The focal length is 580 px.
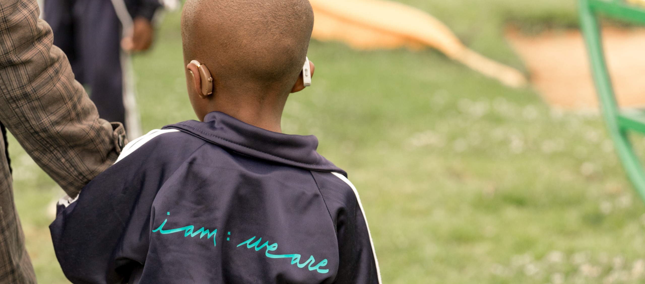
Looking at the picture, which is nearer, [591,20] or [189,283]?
[189,283]

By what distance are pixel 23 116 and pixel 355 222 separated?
27.2 inches

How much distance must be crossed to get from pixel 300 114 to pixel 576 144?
8.15 feet

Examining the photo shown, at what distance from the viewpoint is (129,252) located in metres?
1.13

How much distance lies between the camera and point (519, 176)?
4.34 meters

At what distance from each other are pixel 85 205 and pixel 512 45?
404 inches

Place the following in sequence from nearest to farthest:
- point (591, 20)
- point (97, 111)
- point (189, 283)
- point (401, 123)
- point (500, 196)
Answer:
point (189, 283) < point (97, 111) < point (591, 20) < point (500, 196) < point (401, 123)

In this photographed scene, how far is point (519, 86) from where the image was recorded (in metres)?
7.84

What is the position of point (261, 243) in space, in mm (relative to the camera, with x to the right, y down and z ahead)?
(-117, 193, 1112)

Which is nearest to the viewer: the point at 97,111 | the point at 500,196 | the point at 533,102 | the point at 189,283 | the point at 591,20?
the point at 189,283

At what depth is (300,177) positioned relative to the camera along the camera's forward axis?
45.5 inches

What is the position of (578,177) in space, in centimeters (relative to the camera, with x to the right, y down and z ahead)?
(194, 27, 443)

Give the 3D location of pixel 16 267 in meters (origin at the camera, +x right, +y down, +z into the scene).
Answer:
(-0.66, 0.27, 1.26)

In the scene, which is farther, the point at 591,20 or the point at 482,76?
the point at 482,76

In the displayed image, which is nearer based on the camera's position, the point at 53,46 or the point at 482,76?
the point at 53,46

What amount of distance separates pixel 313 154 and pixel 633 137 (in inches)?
204

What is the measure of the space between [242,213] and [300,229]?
0.12m

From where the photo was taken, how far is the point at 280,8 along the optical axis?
111 cm

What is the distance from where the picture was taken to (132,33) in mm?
3447

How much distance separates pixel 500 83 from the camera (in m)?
7.57

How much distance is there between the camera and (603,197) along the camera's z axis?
159 inches

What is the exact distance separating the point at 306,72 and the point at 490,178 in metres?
3.42

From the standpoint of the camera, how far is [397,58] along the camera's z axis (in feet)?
26.4
